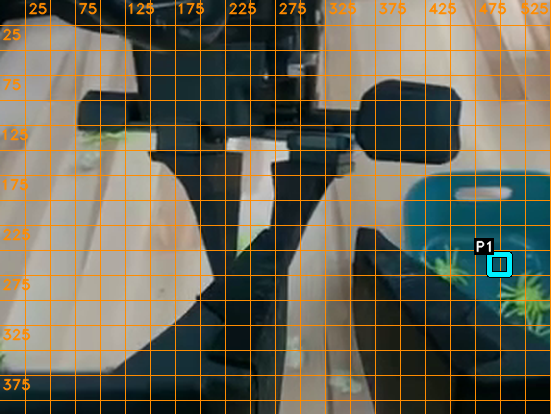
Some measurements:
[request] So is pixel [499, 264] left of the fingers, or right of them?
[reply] right
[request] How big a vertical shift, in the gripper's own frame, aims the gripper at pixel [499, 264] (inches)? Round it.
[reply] 5 in down
